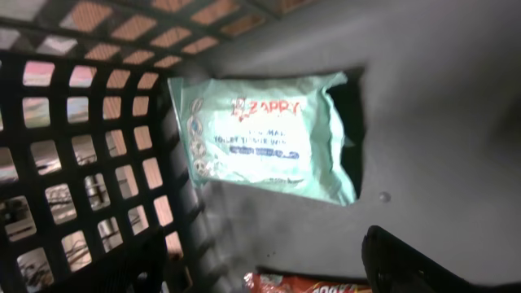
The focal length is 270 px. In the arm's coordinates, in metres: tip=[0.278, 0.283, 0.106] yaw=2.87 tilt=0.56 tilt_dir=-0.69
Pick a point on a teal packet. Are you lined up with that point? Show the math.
Teal packet: pixel (261, 127)
Spot straight below the gripper: (321, 180)
Offset right in the picture: about -0.037 m
Offset up in the picture: about 0.029 m
Picture right, in the arm's axes = (cos(yaw), sin(yaw)) = (cos(2.87), sin(2.87)) = (-0.963, 0.268)
Picture up, in the arm's axes = (-sin(yaw), cos(yaw)) = (-0.268, -0.963)
Move = offset right * picture right + offset up * picture up = -0.037 * (-0.963, 0.268) + 0.029 * (-0.268, -0.963) = (0.028, -0.038) m
Goal = tip + move = (0.278, 0.283) + (0.028, -0.038) = (0.306, 0.245) m
Distance to move = sqrt(0.028^2 + (-0.038)^2) = 0.047 m
Lined up (within 0.02 m)? 0.047 >= 0.02, so no
